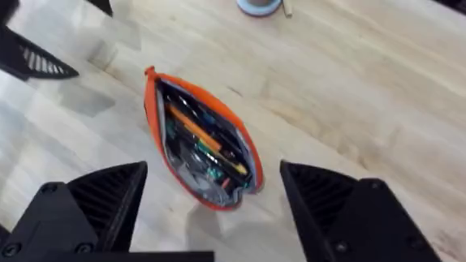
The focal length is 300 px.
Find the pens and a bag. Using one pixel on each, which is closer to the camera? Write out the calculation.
Pens: at (199, 140), depth ≈ 42.7 cm
Bag: at (159, 131), depth ≈ 37.4 cm
Compare the depths: 37.4 < 42.7
Answer: bag
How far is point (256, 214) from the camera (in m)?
0.439
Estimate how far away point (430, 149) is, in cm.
44.3
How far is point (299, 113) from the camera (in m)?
0.469
